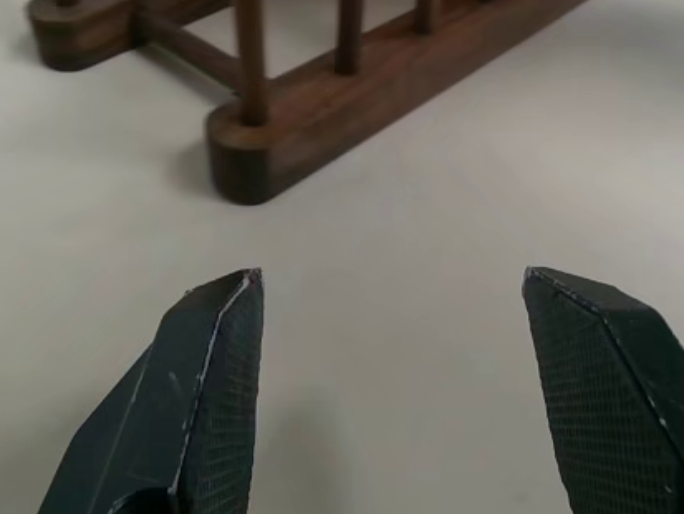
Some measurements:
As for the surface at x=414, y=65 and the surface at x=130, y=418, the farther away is the surface at x=414, y=65.
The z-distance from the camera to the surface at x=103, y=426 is 0.067 metres.
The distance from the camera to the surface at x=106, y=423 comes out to 0.067 metres.
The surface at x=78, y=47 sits 0.219 metres from the camera.
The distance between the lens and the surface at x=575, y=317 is 0.086 metres.
